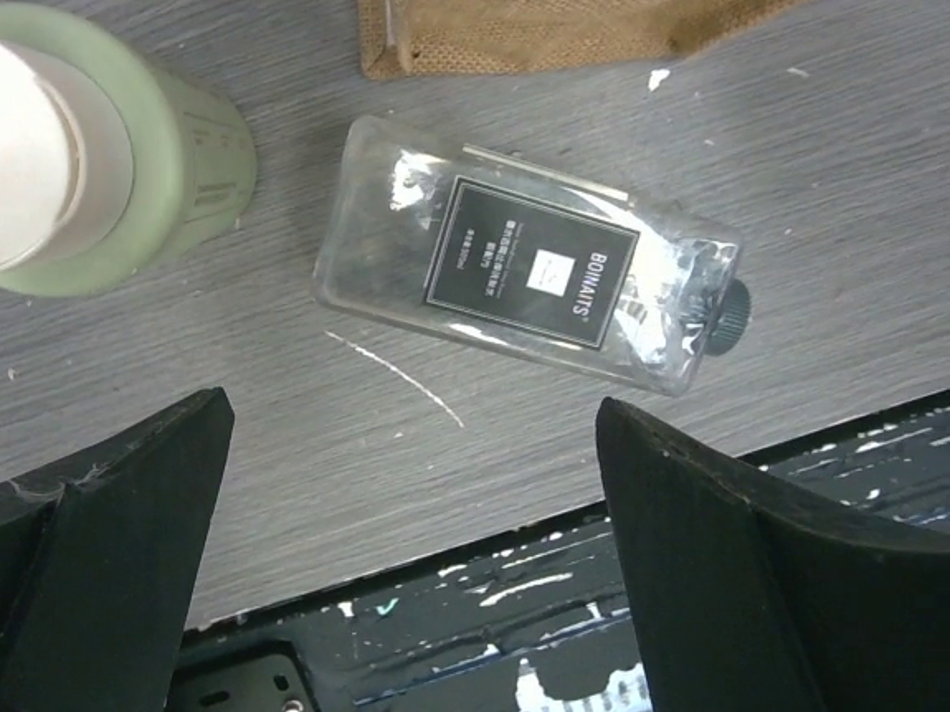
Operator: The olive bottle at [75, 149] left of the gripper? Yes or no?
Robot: yes
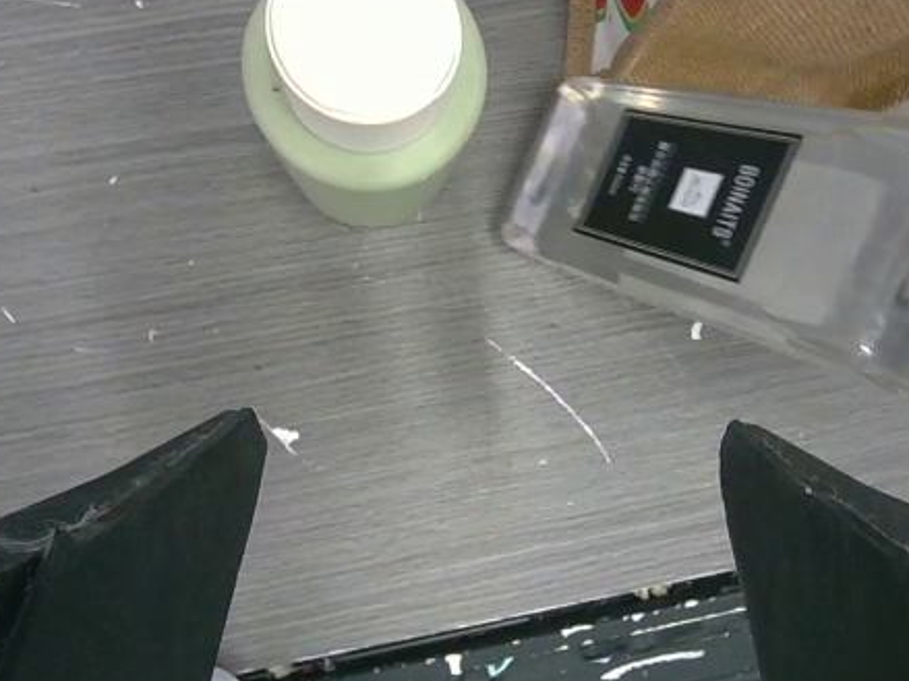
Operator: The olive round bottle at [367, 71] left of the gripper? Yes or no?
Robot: yes
